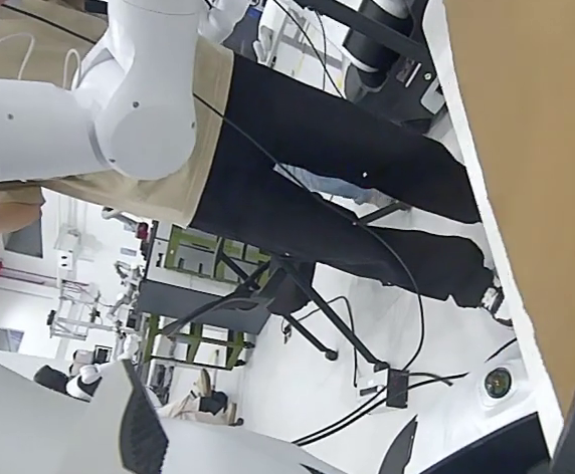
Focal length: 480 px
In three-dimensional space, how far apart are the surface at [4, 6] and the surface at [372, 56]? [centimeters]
102.4 cm
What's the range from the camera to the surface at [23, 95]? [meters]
0.511 m
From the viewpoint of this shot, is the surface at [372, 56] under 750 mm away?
no
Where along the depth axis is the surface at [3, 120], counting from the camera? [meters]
0.498 m
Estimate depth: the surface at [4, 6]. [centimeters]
83.6 cm
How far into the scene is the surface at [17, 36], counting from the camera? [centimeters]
82.8 cm
